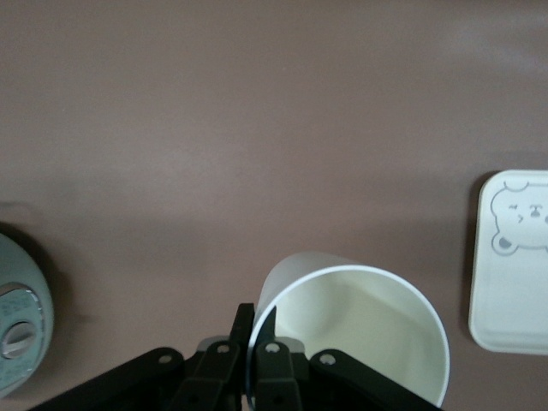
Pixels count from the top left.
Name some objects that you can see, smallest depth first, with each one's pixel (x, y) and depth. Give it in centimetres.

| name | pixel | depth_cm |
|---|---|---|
| light green round timer | [26, 303] | 39.7 |
| white rectangular tray | [509, 307] | 40.6 |

